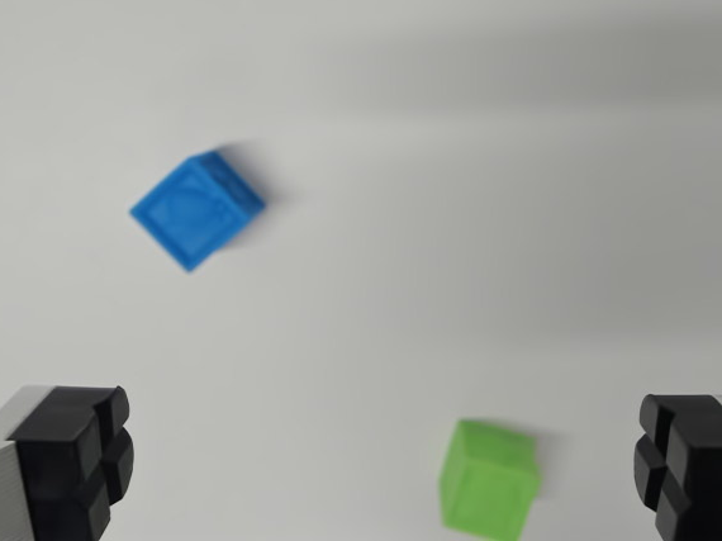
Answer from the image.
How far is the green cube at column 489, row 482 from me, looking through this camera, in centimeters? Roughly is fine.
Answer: Approx. 43cm
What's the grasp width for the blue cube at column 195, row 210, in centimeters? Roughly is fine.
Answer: Approx. 7cm
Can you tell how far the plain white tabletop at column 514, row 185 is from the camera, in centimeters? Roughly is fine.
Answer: Approx. 45cm
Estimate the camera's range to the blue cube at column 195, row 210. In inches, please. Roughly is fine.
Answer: Approx. 16in
